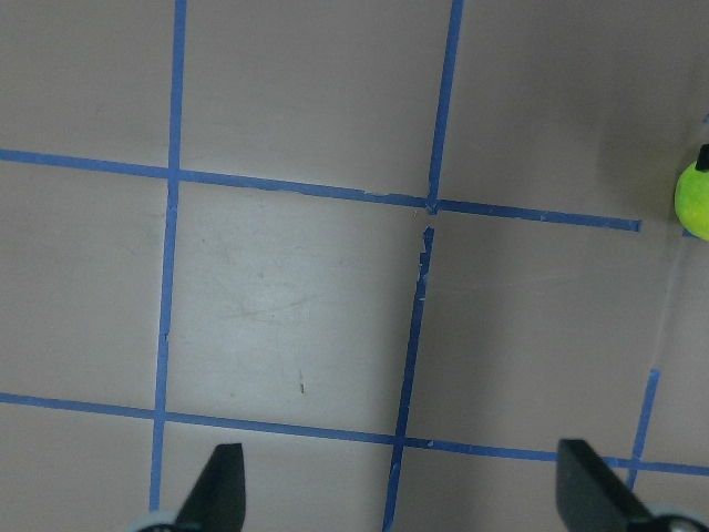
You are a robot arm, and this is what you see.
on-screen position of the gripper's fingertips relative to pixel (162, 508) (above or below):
Above.
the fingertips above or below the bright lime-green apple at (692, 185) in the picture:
Below.
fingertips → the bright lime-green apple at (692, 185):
40.4cm.
